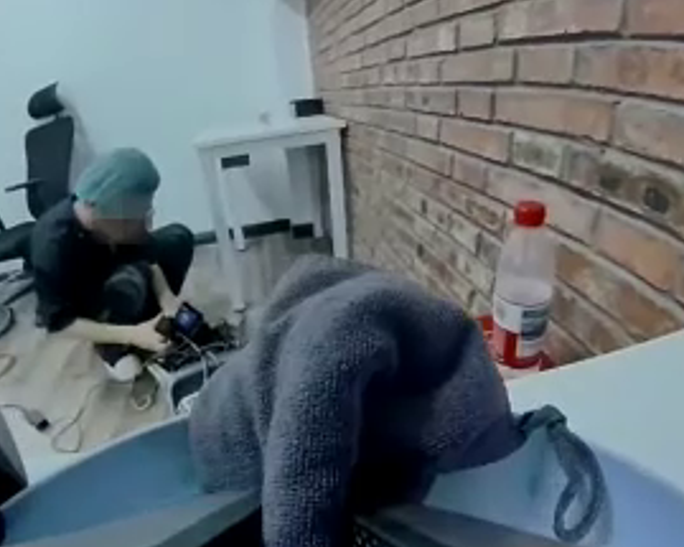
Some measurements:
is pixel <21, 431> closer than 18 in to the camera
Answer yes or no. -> No.
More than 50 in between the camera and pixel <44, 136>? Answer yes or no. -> Yes.
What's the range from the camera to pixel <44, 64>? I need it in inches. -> I'd say 66.9 in.
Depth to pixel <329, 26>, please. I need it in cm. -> Roughly 148.5 cm from the viewpoint.
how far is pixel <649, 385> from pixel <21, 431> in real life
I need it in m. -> roughly 1.687 m
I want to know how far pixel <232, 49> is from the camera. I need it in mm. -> The camera is 1931 mm from pixel <232, 49>.
